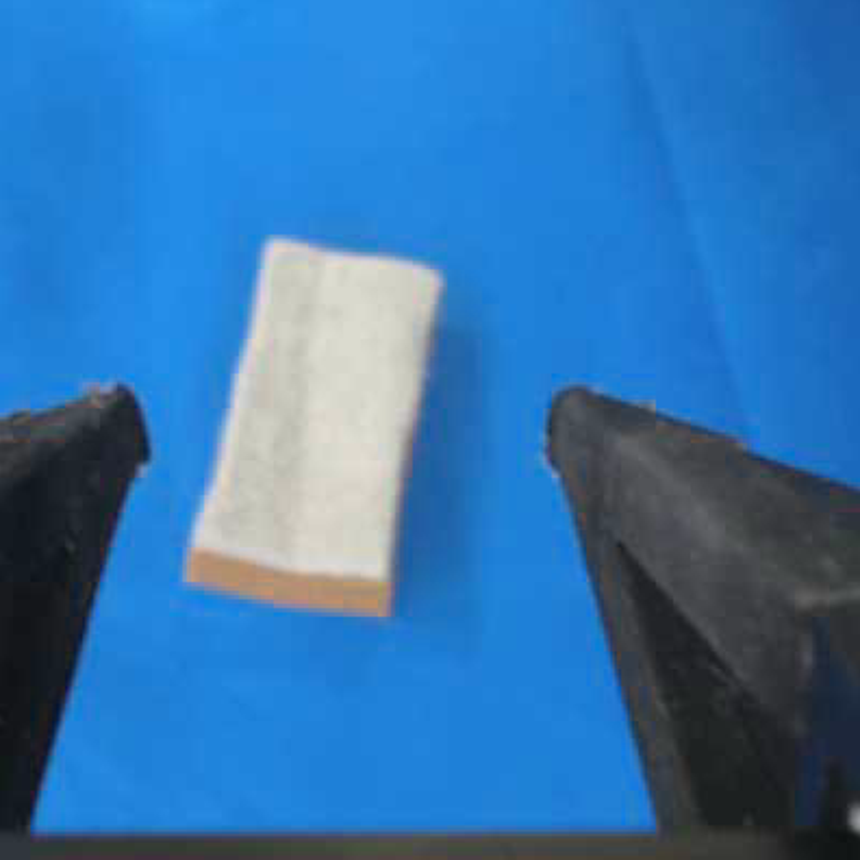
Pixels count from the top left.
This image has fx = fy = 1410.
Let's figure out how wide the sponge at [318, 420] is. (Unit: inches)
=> Close to 2.1 in.
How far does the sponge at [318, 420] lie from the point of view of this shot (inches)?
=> Roughly 16.2 in.
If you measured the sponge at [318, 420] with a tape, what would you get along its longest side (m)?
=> Roughly 0.112 m.
